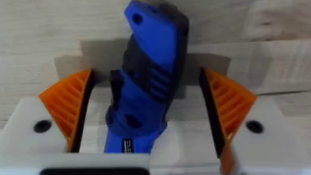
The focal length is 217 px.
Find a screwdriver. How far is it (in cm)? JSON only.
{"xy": [146, 75], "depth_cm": 17.8}
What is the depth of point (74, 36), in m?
0.18
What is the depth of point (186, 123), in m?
0.23
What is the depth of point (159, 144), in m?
0.25
